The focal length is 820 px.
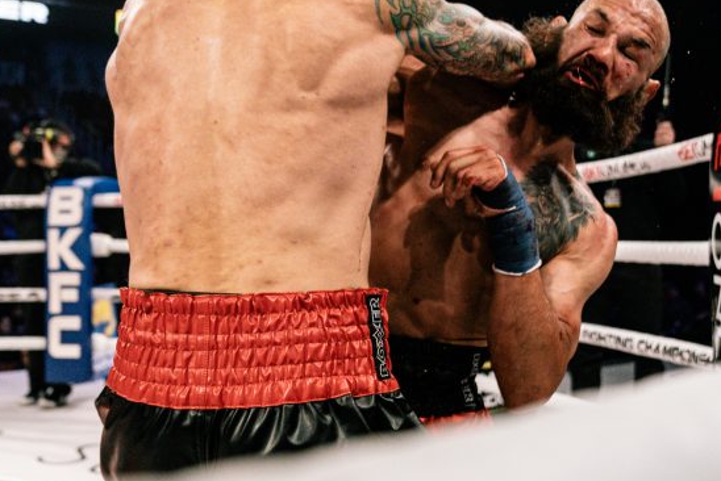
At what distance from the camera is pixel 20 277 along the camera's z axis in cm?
411

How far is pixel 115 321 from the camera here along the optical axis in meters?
3.89

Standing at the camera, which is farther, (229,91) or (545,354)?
(545,354)

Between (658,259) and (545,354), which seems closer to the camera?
(545,354)

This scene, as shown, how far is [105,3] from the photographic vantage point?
8837mm

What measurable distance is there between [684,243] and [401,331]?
0.95 m

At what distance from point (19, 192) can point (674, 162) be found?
339 centimetres

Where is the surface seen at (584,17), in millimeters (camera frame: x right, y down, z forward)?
(460, -458, 1650)

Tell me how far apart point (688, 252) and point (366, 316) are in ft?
4.14

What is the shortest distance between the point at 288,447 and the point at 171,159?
0.41m

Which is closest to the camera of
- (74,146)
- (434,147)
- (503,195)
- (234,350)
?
(234,350)

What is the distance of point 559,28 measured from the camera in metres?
1.66

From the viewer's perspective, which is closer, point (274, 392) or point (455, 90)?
point (274, 392)

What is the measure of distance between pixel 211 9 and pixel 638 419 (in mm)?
1004

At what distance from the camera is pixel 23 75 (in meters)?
9.06

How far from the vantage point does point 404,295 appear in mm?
1596

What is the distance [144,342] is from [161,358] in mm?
44

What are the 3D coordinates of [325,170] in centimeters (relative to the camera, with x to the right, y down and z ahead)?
(-5, -10, 110)

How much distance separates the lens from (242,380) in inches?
41.9

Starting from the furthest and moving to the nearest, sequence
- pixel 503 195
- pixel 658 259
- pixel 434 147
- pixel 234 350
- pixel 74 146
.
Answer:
pixel 74 146, pixel 658 259, pixel 434 147, pixel 503 195, pixel 234 350

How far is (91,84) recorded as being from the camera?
364 inches

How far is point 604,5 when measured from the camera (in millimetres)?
1636

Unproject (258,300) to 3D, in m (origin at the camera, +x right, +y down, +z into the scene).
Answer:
(-0.13, 0.08, 1.07)
